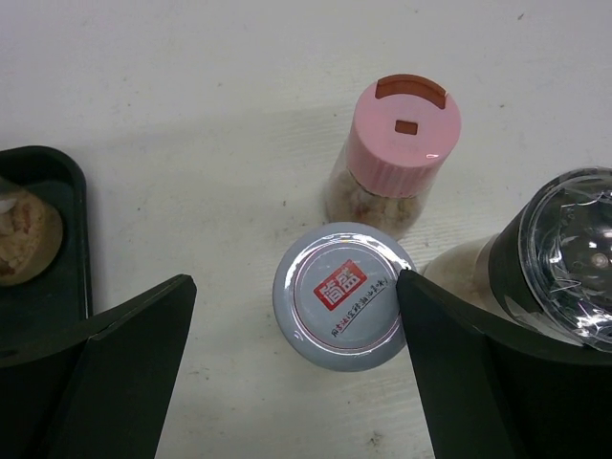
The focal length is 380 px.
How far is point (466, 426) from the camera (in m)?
0.087
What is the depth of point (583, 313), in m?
0.116
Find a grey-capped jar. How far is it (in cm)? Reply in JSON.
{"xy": [342, 295], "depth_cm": 15.3}
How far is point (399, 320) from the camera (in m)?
0.150
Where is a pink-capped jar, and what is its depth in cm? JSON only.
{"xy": [402, 135], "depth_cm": 16.0}
